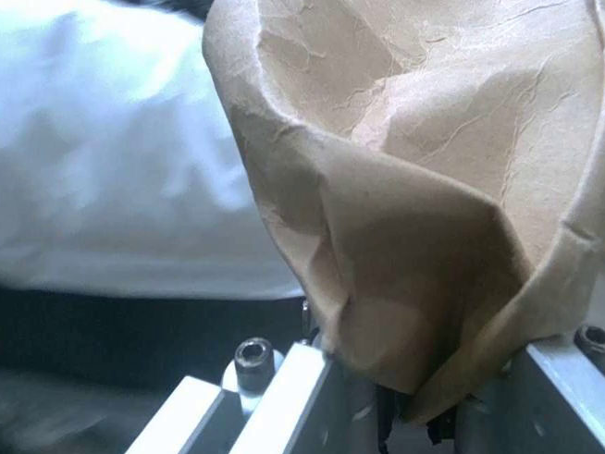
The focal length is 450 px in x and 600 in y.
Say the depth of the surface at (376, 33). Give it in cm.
approx. 13.5cm
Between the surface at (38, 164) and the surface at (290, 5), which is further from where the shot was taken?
the surface at (38, 164)
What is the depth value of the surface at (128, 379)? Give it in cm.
approx. 56.5cm
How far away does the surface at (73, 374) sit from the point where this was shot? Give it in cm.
approx. 56.6cm
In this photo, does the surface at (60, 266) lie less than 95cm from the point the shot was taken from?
yes
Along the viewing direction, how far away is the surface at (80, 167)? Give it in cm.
approx. 49.3cm
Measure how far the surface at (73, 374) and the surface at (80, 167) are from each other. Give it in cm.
approx. 19.6cm
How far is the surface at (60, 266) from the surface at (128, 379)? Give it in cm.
approx. 12.5cm
